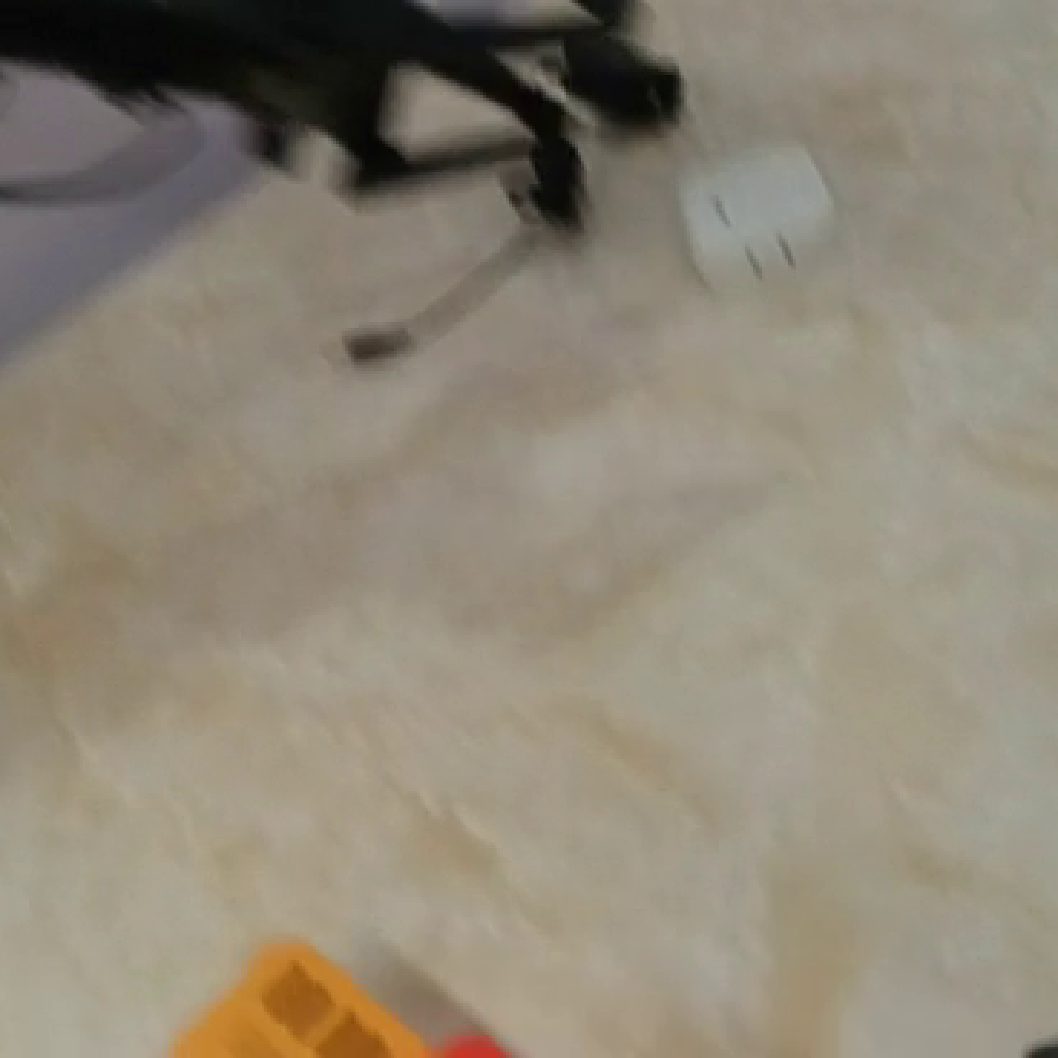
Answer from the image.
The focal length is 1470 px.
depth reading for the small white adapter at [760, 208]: 55.0cm
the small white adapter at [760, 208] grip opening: 5.5cm
